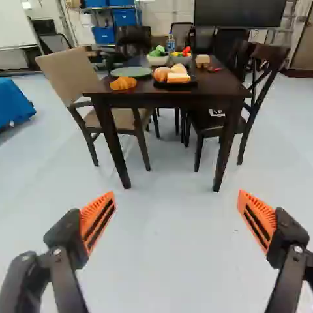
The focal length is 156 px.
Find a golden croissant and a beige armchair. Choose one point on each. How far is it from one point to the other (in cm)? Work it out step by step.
Golden croissant: at (123, 84), depth: about 73.6 cm
Beige armchair: at (72, 74), depth: about 101.2 cm
Gap across the image: about 48.1 cm
Depth gap = 101.2 - 73.6 = 27.6 cm
Straight-line distance = sqrt(gap across the image^2 + depth gap^2) = sqrt(48.1^2 + 27.6^2) = 55.5 cm
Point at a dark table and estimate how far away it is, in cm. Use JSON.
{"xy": [177, 98], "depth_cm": 73.2}
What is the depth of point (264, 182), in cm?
123.6
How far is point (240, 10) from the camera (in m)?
2.803
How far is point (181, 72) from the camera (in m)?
0.856
